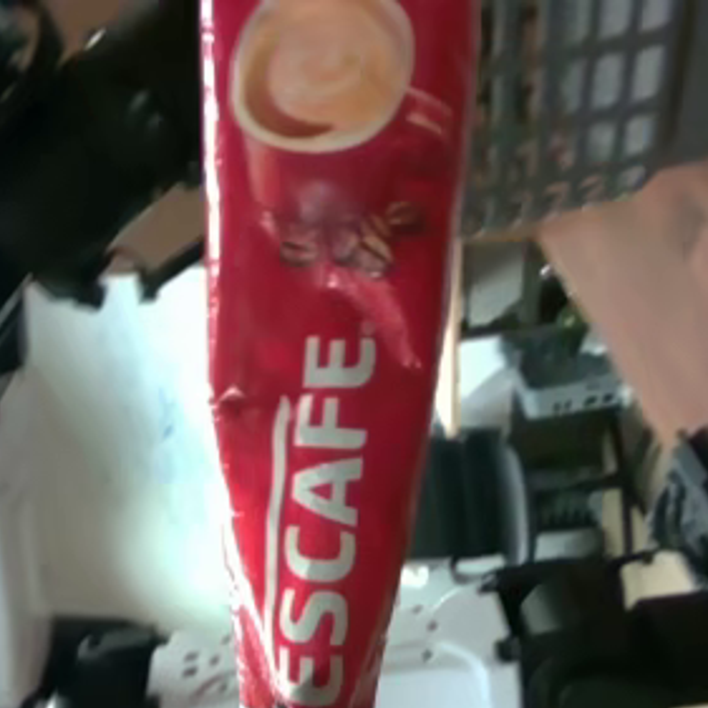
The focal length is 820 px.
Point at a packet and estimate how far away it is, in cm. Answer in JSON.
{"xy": [338, 76], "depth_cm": 6.7}
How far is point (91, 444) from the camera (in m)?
3.087
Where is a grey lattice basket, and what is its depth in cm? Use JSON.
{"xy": [608, 76], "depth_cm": 43.7}
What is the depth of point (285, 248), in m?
0.069
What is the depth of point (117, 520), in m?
3.239
